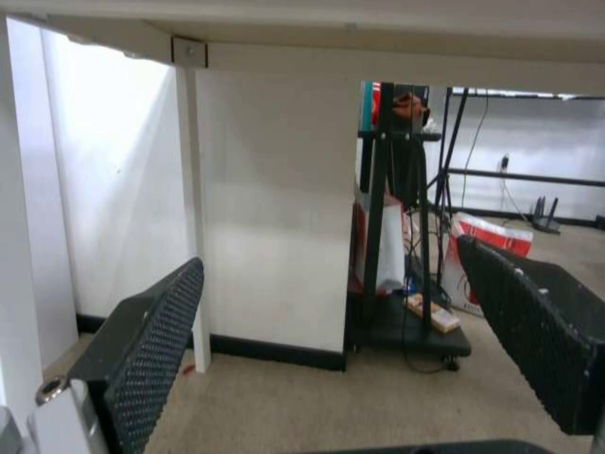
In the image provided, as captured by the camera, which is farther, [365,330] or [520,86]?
[365,330]

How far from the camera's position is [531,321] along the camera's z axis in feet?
0.259

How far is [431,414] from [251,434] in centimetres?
48.7

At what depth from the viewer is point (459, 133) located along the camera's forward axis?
2702mm

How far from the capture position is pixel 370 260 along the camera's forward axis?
0.996 metres

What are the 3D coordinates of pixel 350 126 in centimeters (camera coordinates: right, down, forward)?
(12.6, -21.0, 80.5)

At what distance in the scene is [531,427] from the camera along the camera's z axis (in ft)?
2.698

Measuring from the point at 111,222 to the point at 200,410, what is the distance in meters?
0.514

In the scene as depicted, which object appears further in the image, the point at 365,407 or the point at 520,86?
the point at 365,407

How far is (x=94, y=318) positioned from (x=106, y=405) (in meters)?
1.175

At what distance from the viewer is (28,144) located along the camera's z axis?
0.793 meters

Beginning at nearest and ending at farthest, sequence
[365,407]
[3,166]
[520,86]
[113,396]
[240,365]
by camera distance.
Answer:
[113,396]
[3,166]
[520,86]
[365,407]
[240,365]

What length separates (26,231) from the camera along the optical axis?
365 millimetres

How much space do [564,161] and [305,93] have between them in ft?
9.632

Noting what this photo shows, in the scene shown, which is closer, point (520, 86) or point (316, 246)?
point (520, 86)

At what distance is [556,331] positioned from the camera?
0.071 metres

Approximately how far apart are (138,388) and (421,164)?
3.153 ft

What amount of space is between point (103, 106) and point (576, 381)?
1.059m

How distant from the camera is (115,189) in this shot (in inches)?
36.08

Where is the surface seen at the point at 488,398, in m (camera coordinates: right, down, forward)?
(0.551, 0.368, 0.906)

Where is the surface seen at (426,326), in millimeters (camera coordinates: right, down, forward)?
(421, 237, 1038)

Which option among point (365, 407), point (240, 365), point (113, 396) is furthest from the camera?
point (240, 365)

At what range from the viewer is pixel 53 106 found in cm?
87.2
